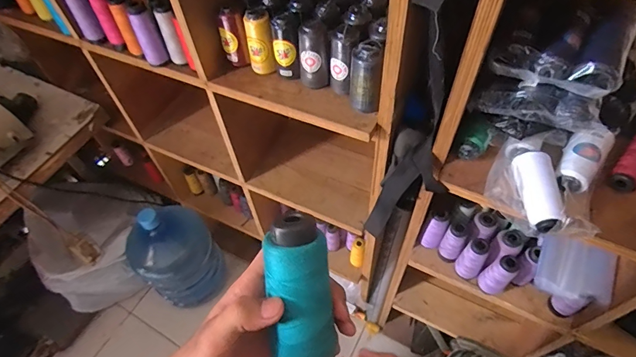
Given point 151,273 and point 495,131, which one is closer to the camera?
point 495,131

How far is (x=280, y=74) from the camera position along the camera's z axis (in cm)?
66.5

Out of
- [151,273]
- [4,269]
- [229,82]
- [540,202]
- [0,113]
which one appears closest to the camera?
[540,202]

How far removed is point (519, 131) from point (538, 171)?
6.2 centimetres

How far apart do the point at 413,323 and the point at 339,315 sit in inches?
42.73

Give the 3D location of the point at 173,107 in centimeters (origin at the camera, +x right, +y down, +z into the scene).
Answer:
(-40.6, -19.8, 104.4)

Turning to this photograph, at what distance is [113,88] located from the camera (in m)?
0.904

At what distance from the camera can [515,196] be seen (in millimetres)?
529

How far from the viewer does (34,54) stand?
976mm

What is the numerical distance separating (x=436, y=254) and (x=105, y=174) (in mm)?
1203

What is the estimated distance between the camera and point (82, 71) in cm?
114.7

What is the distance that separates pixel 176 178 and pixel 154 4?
0.671m

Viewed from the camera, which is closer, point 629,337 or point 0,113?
point 629,337

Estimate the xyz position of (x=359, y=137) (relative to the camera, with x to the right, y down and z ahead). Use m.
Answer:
(0.066, -0.066, 0.597)

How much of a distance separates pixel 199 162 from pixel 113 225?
556 mm

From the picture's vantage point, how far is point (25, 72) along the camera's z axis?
1.081m

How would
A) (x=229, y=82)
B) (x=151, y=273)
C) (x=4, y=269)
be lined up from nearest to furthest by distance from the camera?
(x=229, y=82), (x=151, y=273), (x=4, y=269)

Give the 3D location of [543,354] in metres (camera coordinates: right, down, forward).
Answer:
(0.485, 0.379, 0.817)

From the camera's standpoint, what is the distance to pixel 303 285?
0.239 meters

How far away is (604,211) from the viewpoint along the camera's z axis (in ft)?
1.737

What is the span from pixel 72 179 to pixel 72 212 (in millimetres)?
116

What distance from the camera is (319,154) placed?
3.228 ft

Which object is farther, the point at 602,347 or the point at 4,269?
the point at 4,269
